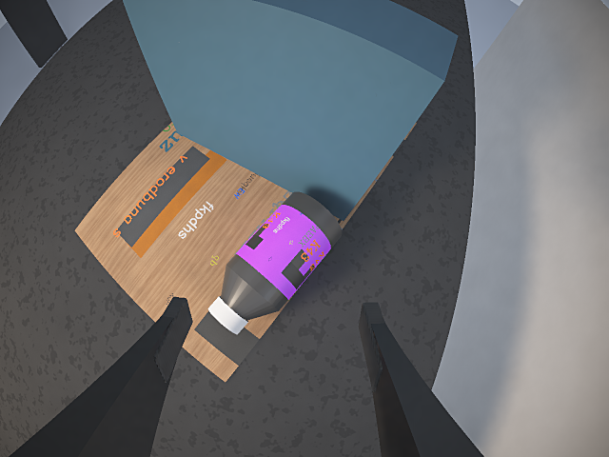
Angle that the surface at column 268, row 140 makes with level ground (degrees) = 90
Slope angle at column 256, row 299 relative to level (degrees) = 39
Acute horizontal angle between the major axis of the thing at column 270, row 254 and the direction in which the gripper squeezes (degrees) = 51
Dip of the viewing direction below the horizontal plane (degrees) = 72
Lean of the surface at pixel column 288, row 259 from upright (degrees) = 71
